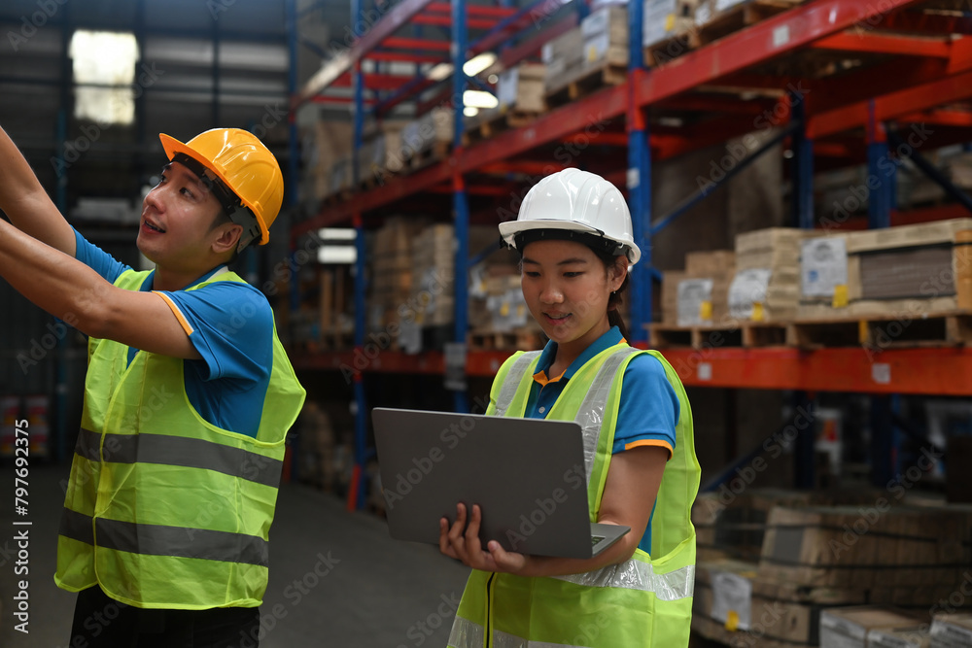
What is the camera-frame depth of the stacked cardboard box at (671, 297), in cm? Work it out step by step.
Opposite edges: (675, 270), (669, 325)
True size across the line of sight ≈ 35.9 cm
Size in pixels = √((675 − 669)² + (325 − 270)²) = 55 px
Focal length ≈ 940 px
Distance from the camera = focal length × true size / size in pixels = 940 × 35.9 / 55 = 613.6 cm
